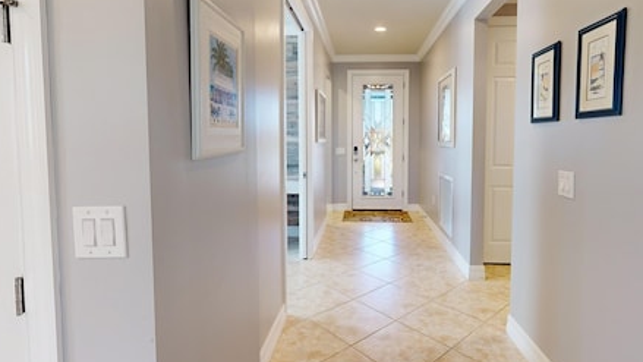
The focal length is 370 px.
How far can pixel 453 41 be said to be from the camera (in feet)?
11.8

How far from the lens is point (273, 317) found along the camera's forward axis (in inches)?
93.1

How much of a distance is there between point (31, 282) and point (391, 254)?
132 inches

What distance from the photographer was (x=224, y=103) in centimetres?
127

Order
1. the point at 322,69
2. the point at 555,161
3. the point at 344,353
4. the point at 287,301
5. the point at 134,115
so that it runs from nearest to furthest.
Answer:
the point at 134,115 < the point at 555,161 < the point at 344,353 < the point at 287,301 < the point at 322,69

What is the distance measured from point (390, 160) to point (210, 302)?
5.08 metres

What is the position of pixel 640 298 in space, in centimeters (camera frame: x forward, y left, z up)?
(121, -110, -40)

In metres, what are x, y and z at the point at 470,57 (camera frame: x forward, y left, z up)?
(3.00, -1.30, 1.06)

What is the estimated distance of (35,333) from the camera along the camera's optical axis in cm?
95

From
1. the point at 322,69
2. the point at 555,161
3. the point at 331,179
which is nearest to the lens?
the point at 555,161

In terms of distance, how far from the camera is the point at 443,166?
4278mm

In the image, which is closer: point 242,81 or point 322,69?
point 242,81

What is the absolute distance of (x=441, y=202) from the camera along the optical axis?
4282 mm

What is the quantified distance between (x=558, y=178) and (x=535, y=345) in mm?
941

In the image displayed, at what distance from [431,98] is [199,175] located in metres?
4.34

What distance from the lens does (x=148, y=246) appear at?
903 millimetres

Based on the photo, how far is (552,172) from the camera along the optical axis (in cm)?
174

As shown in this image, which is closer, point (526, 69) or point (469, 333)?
point (526, 69)

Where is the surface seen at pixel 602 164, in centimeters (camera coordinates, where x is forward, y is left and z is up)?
(137, -112, 6)

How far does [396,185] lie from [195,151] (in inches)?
206

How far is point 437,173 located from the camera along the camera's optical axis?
4.58m

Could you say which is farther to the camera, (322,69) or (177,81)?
(322,69)

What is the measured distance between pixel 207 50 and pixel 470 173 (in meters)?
2.59
